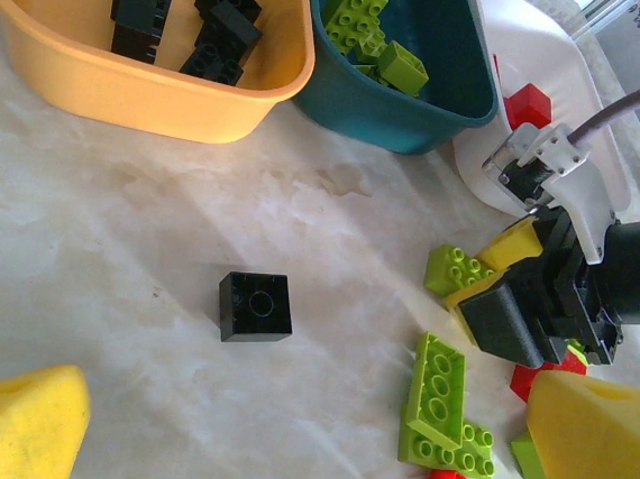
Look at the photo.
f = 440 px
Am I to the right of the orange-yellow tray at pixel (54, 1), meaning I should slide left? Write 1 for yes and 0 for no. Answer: 1
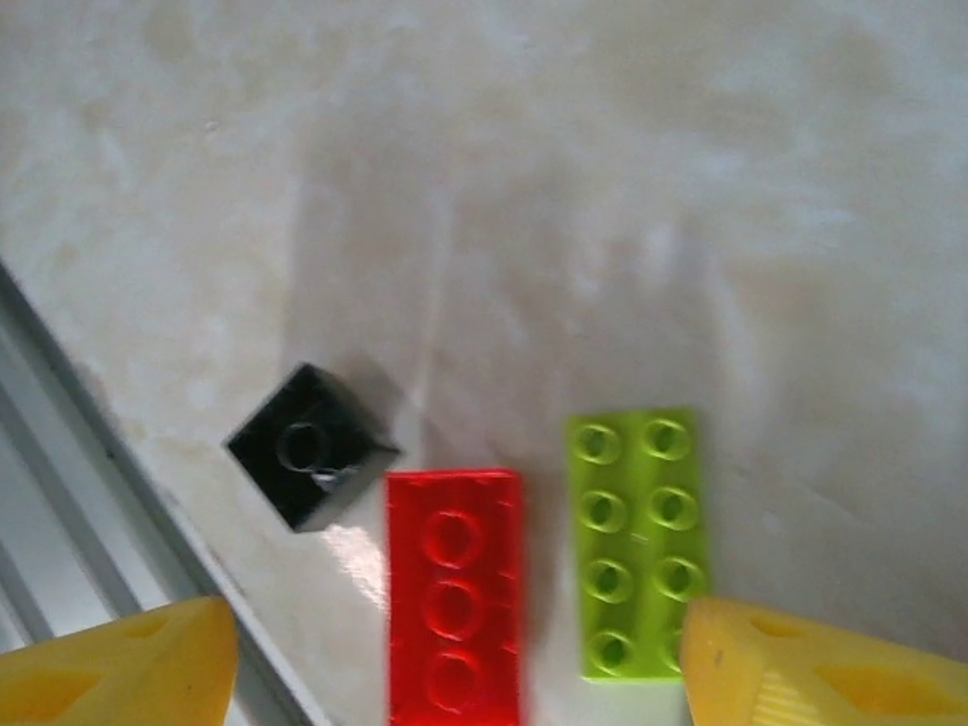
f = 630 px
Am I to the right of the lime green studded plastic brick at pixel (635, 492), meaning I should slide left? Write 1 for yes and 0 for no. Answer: 0
